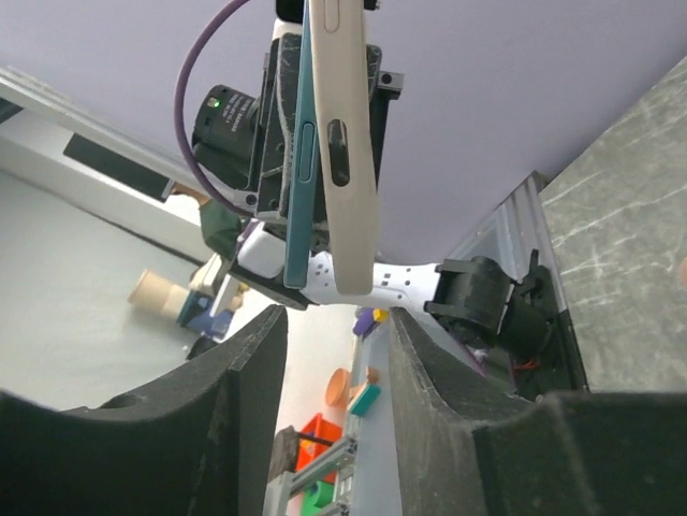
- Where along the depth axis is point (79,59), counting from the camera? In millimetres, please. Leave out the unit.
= 705
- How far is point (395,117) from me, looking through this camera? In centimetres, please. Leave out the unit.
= 70.2
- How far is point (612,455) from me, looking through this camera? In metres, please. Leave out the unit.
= 0.031
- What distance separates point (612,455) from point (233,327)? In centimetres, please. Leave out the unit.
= 298.0
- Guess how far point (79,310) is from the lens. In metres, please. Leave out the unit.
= 2.849
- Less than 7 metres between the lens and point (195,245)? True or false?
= True.
